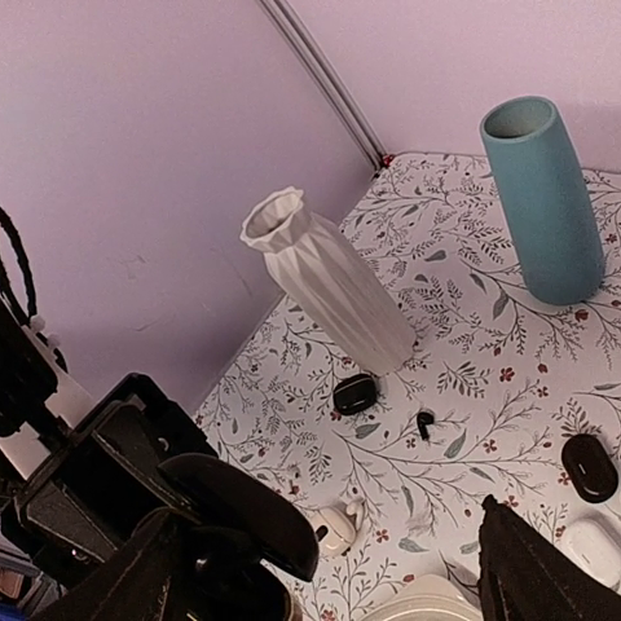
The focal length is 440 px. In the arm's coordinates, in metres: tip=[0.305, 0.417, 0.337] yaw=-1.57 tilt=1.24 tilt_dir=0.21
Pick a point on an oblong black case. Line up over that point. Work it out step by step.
Oblong black case: pixel (590, 467)
Spot straight below the gripper: (529, 587)
Gap right in the picture: about 0.075 m
Gap up in the picture: about 0.085 m
Picture right, in the arm's axes = (cos(yaw), sin(yaw)) = (cos(-1.57), sin(-1.57)) = (0.001, -1.000)
Picture up, in the arm's axes = (-sin(yaw), cos(yaw)) = (1.000, 0.001)
Move = gap right * picture right + gap up * picture up = 0.075 * (0.001, -1.000) + 0.085 * (1.000, 0.001) = (0.085, -0.075) m
Goal = tip + move = (0.305, 0.417) + (0.085, -0.075) = (0.390, 0.342) m
Length of the move = sqrt(0.085^2 + (-0.075)^2) = 0.113 m
Lined up before the move (within 0.02 m)? 0.113 >= 0.02, so no
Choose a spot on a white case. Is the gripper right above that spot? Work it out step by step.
White case: pixel (593, 545)
Spot straight below the gripper: (529, 587)
Gap right in the picture: about 0.061 m
Gap up in the picture: about 0.019 m
Picture right, in the arm's axes = (cos(yaw), sin(yaw)) = (cos(-1.57), sin(-1.57)) = (0.001, -1.000)
Picture up, in the arm's axes = (-sin(yaw), cos(yaw)) = (1.000, 0.001)
Move = gap right * picture right + gap up * picture up = 0.061 * (0.001, -1.000) + 0.019 * (1.000, 0.001) = (0.019, -0.061) m
Goal = tip + move = (0.305, 0.417) + (0.019, -0.061) = (0.324, 0.356) m
Length of the move = sqrt(0.019^2 + (-0.061)^2) = 0.064 m
Lined up (within 0.02 m)? 0.064 >= 0.02, so no
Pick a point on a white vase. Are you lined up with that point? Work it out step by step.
White vase: pixel (331, 291)
Spot straight below the gripper: (529, 587)
Gap right in the picture: about -0.094 m
Gap up in the picture: about 0.267 m
Picture right, in the arm's axes = (cos(yaw), sin(yaw)) = (cos(-1.57), sin(-1.57)) = (0.001, -1.000)
Picture up, in the arm's axes = (-sin(yaw), cos(yaw)) = (1.000, 0.001)
Move = gap right * picture right + gap up * picture up = -0.094 * (0.001, -1.000) + 0.267 * (1.000, 0.001) = (0.267, 0.094) m
Goal = tip + move = (0.305, 0.417) + (0.267, 0.094) = (0.572, 0.511) m
Length of the move = sqrt(0.267^2 + 0.094^2) = 0.283 m
Lined up (within 0.02 m)? 0.283 >= 0.02, so no
